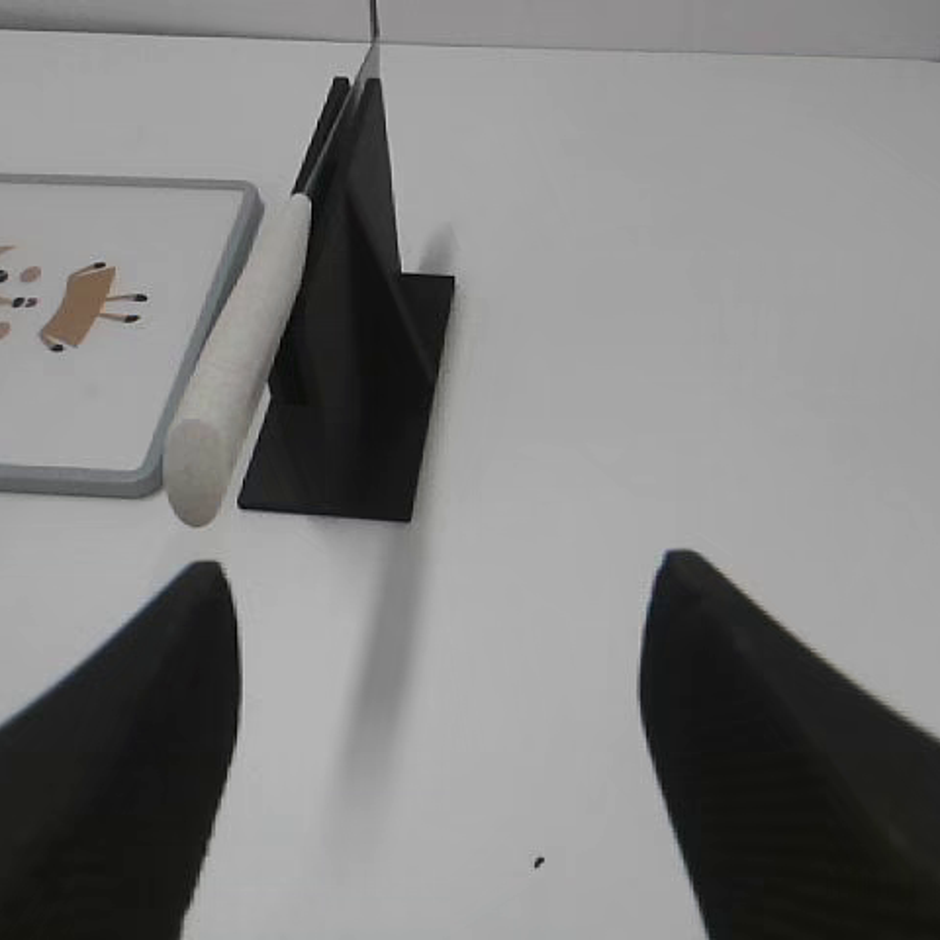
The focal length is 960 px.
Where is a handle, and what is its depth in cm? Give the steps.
Pixel: (212, 420)
Opposite edges: (205, 343), (269, 368)
Span in pixels = sqrt((269 - 205)**2 + (368 - 343)**2) = 69 px
True span ~ 2.0 cm
Distance from the camera = focal length * true span / span in pixels = 960 * 2.0 / 69 = 27.8 cm
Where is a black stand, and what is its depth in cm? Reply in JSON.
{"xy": [339, 451], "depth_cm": 40.7}
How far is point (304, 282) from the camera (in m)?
0.34
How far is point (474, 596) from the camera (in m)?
0.39
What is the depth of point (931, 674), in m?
0.37
